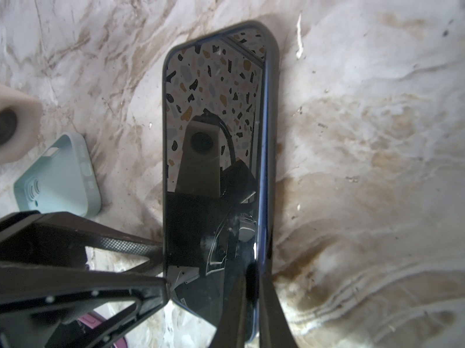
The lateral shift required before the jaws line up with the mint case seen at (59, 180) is 20.1 cm left.
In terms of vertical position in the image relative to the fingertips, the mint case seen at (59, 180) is further up.
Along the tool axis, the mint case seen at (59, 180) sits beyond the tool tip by 12.0 cm.
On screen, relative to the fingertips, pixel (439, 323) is lower.
